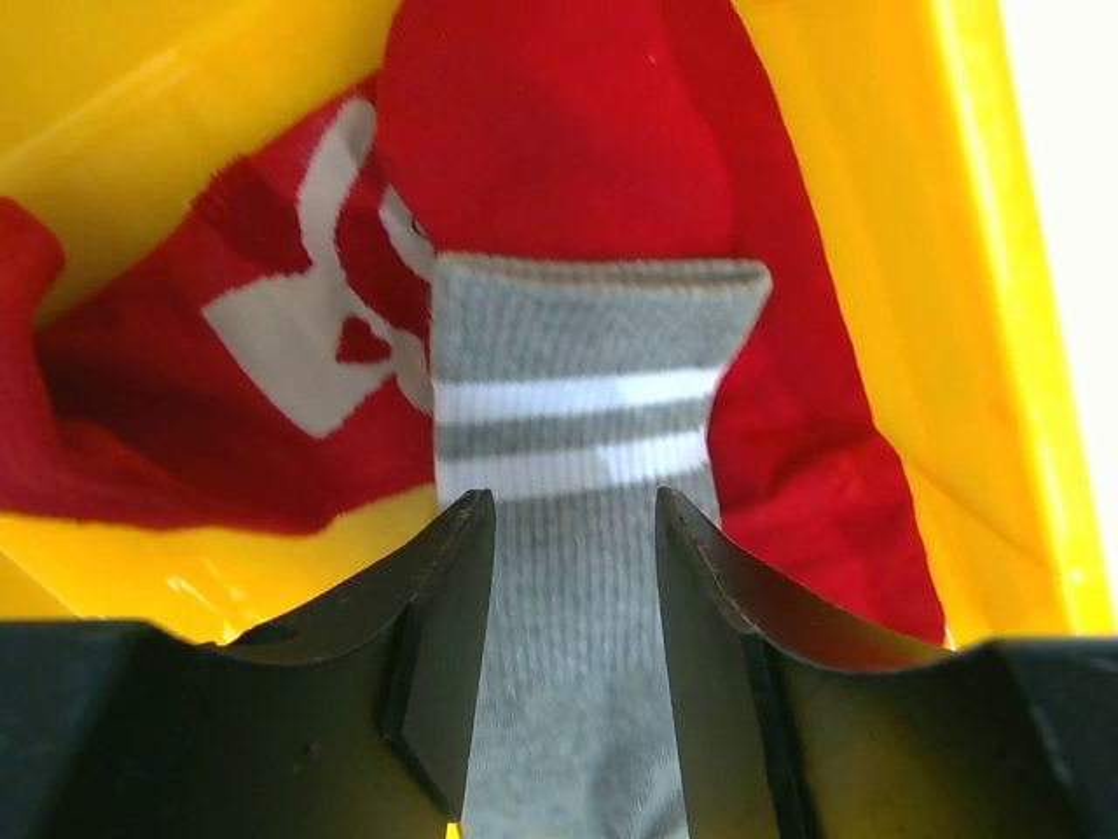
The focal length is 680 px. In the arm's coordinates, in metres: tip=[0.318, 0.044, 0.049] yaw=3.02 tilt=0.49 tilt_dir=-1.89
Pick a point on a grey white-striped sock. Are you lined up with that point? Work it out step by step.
Grey white-striped sock: at (586, 437)
Where the gripper would land: (569, 494)
Gap right in the image: about 0.004 m
Gap up in the image: about 0.013 m
Image right, in the arm's axes = (cos(yaw), sin(yaw)) = (cos(3.02), sin(3.02)) = (-0.993, 0.121)
Image up, in the arm's axes = (-sin(yaw), cos(yaw)) = (-0.121, -0.993)
Move = gap right * image right + gap up * image up = 0.004 * (-0.993, 0.121) + 0.013 * (-0.121, -0.993) = (-0.006, -0.012) m
New position = tip + move = (0.318, 0.044) + (-0.006, -0.012) = (0.312, 0.032) m
Length of the move = sqrt((-0.006)^2 + (-0.012)^2) = 0.013 m
Lined up (within 0.02 m)? 0.013 < 0.02, so yes
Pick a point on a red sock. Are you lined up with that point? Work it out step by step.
Red sock: at (559, 140)
Where the gripper would land: (569, 494)
Gap right in the image: about -0.001 m
Gap up in the image: about 0.074 m
Image right, in the arm's axes = (cos(yaw), sin(yaw)) = (cos(3.02), sin(3.02)) = (-0.993, 0.121)
Image up, in the arm's axes = (-sin(yaw), cos(yaw)) = (-0.121, -0.993)
Move = gap right * image right + gap up * image up = -0.001 * (-0.993, 0.121) + 0.074 * (-0.121, -0.993) = (-0.008, -0.074) m
New position = tip + move = (0.318, 0.044) + (-0.008, -0.074) = (0.310, -0.030) m
Length of the move = sqrt((-0.008)^2 + (-0.074)^2) = 0.074 m
Lined up (within 0.02 m)? 0.074 >= 0.02, so no
